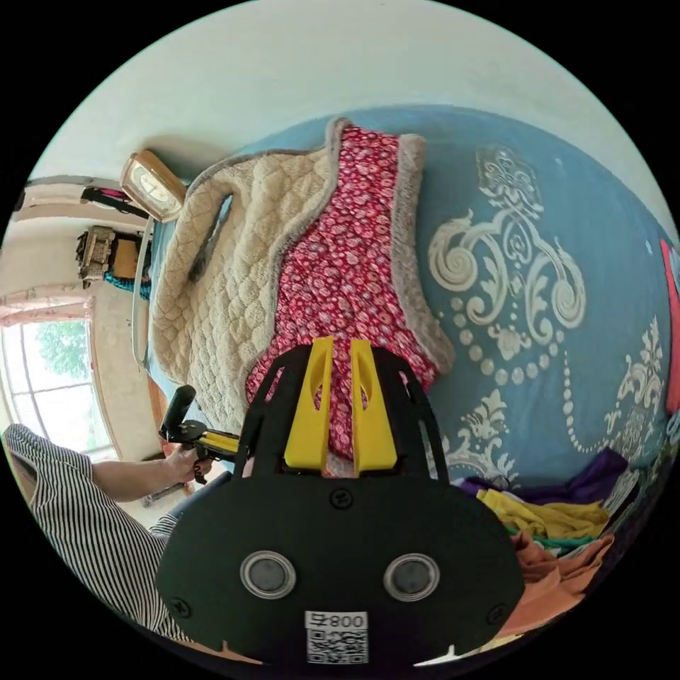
The range from the camera to the spot at x=342, y=424 is 12.7 inches.
The spot at x=342, y=424 lies at a distance from the spot at x=366, y=232 of about 12.1 inches.
The range from the camera to the spot at x=495, y=494 is 8.4 inches.
Seen from the camera, the spot at x=366, y=232 lies at a depth of 10.5 inches.
From the viewpoint of this photo, the spot at x=270, y=193 is 12.3 inches away.
The distance from the camera to the spot at x=471, y=328 is 9.9 inches.
The distance between the lens and the spot at x=374, y=338 is 10.9 inches.
From where the picture was taken, the spot at x=490, y=329 is about 9.4 inches away.
